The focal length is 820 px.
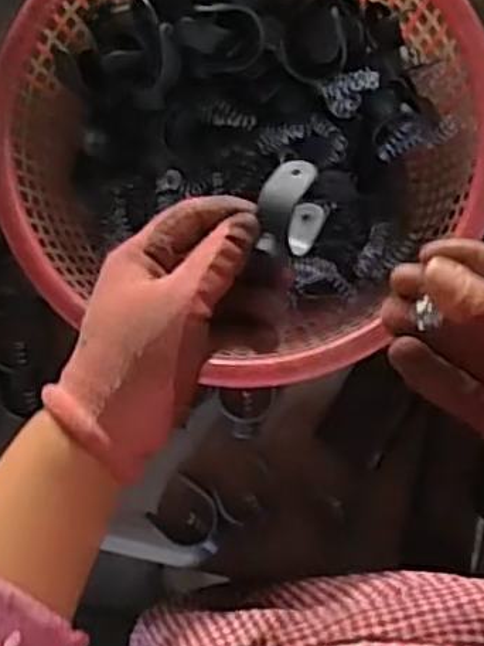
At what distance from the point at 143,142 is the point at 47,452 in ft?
0.80

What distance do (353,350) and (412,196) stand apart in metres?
0.15

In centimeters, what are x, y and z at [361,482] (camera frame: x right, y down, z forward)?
(7.9, 10.4, 54.6)

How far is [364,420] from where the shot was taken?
0.54 metres

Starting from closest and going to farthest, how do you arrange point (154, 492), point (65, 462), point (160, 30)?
point (65, 462) < point (160, 30) < point (154, 492)

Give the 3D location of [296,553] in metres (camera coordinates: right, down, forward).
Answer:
(0.036, 0.152, 0.557)

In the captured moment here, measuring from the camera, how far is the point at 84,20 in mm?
525

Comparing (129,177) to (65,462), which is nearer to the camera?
(65,462)

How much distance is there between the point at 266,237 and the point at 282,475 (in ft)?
0.72

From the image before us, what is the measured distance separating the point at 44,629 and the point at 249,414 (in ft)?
0.79

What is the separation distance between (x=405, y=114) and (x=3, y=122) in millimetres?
252

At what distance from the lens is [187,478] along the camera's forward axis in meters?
0.56

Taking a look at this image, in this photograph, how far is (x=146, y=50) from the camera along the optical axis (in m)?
0.49

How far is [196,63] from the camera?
0.52m

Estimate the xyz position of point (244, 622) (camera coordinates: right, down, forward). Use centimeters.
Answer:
(0.1, 16.5, 46.7)

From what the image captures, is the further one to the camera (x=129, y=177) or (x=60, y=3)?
(x=129, y=177)

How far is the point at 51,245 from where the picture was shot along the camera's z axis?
50.6cm

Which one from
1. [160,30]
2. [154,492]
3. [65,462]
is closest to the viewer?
[65,462]

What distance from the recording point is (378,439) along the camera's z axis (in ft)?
1.76

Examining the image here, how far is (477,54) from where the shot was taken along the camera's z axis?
1.578 feet

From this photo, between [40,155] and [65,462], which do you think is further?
[40,155]

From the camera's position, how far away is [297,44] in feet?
1.68

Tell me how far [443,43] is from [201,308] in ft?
0.85
